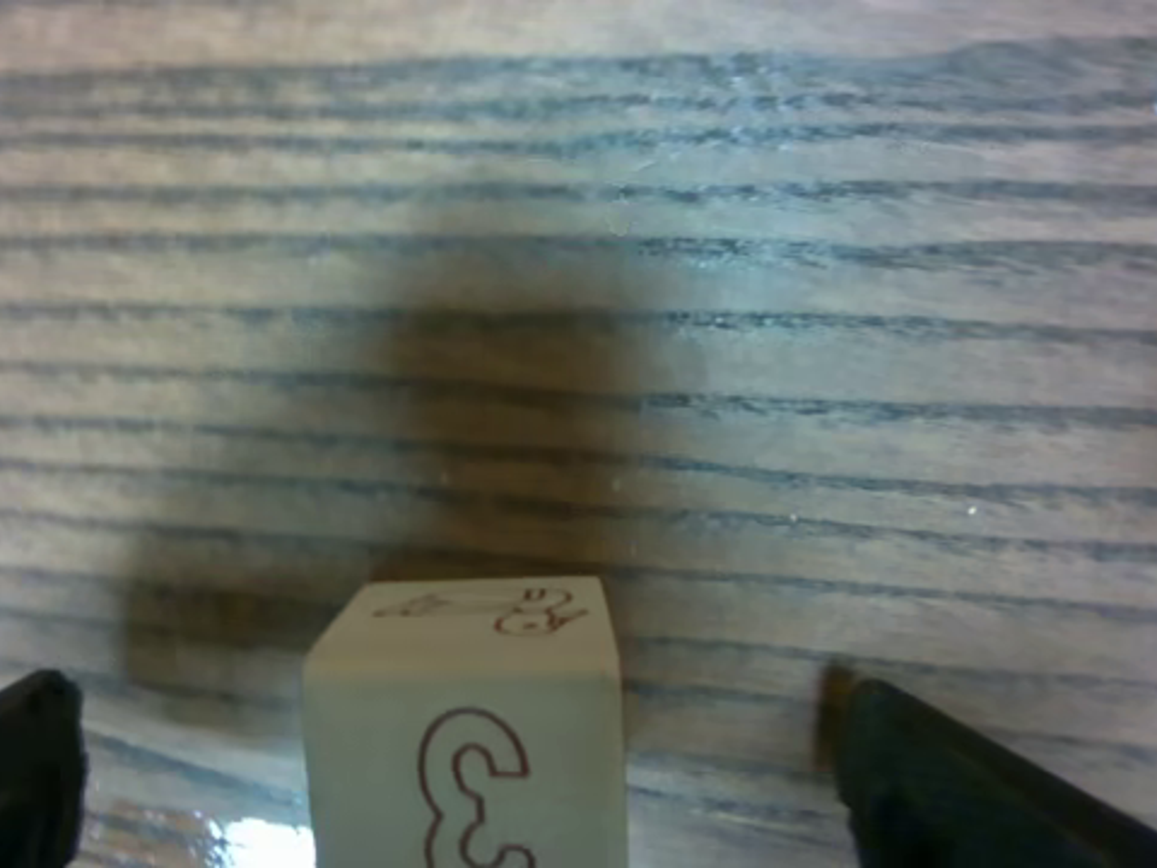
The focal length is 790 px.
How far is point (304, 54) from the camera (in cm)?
9.9
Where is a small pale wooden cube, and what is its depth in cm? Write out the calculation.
Pixel: (461, 676)
Endpoints: (304, 723), (620, 723)
Apparent size = 620 − 304 = 316 px
Real size ≈ 2.9 cm
Distance = focal length × real size / apparent size = 790 × 2.9 / 316 = 7.2 cm
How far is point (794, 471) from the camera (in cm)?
9.8
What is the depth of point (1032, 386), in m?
0.10
